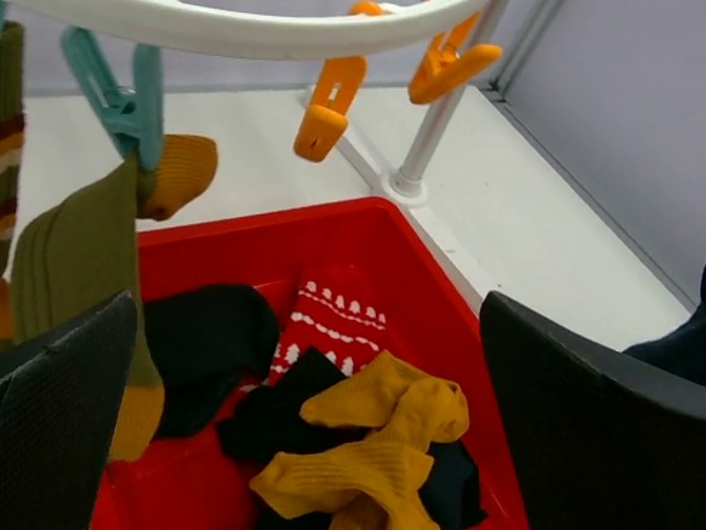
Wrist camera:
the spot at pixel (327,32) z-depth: 0.175 metres
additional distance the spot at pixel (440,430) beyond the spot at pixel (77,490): 0.270 metres
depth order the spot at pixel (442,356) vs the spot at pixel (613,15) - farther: the spot at pixel (613,15)
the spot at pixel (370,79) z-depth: 0.792 metres
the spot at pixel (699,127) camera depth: 0.724 metres
